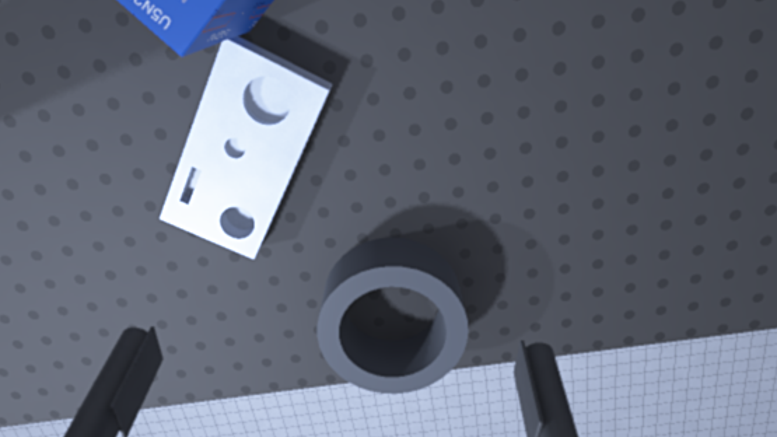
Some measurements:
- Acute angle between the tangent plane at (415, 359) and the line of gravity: 0 deg
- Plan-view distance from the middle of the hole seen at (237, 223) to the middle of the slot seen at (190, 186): 39 millimetres
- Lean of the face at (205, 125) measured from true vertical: 90 deg
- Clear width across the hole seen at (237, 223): 25 millimetres
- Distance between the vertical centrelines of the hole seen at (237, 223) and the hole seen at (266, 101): 87 millimetres
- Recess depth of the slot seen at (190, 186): 11 millimetres
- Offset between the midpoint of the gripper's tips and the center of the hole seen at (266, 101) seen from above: 64 millimetres
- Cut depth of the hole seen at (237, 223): 17 millimetres
